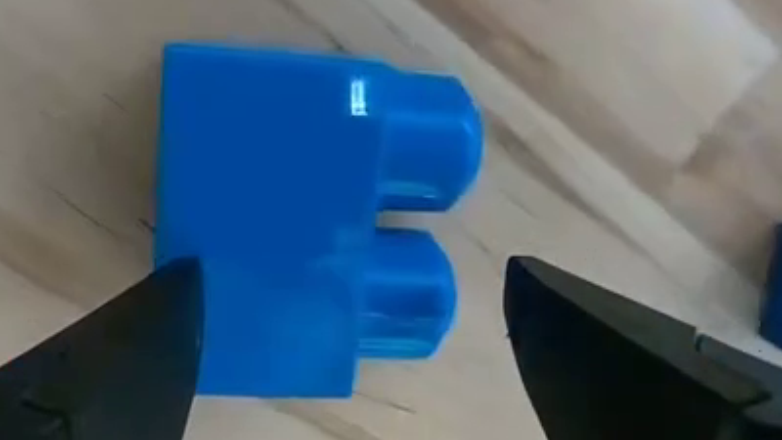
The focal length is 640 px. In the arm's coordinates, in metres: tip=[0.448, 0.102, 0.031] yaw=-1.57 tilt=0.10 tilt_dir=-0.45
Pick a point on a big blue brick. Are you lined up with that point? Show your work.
Big blue brick: pixel (309, 220)
Spot straight below the gripper: (359, 271)
Offset right in the image ≈ -0.009 m
Offset up in the image ≈ 0.010 m
Image right, in the arm's axes = (cos(yaw), sin(yaw)) = (cos(-1.57), sin(-1.57)) = (0.001, -1.000)
Image up, in the arm's axes = (-sin(yaw), cos(yaw)) = (1.000, 0.001)
Move = offset right * image right + offset up * image up = -0.009 * (0.001, -1.000) + 0.010 * (1.000, 0.001) = (0.010, 0.009) m
Goal = tip + move = (0.448, 0.102) + (0.010, 0.009) = (0.458, 0.111) m
Distance to move = sqrt(0.010^2 + 0.009^2) = 0.013 m
Lined up (within 0.02 m)? 0.013 < 0.02, so yes
